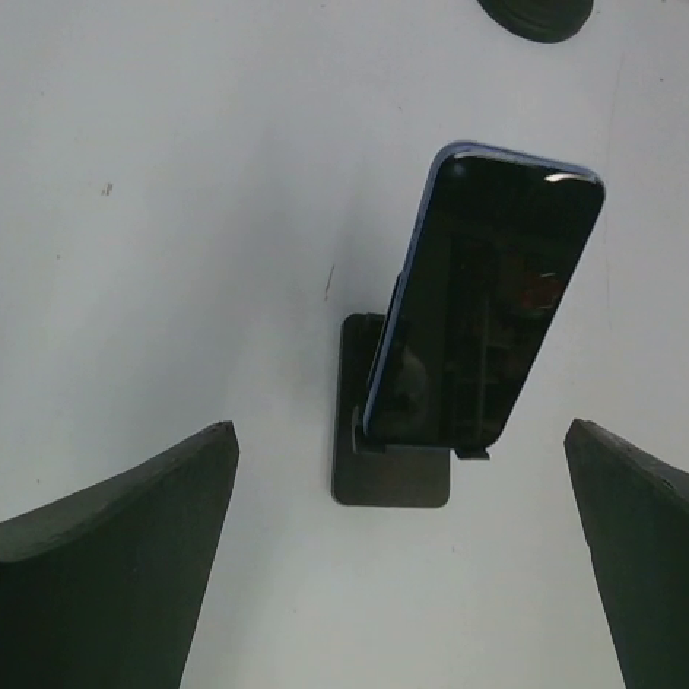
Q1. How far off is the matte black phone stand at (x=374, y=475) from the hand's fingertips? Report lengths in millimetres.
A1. 197

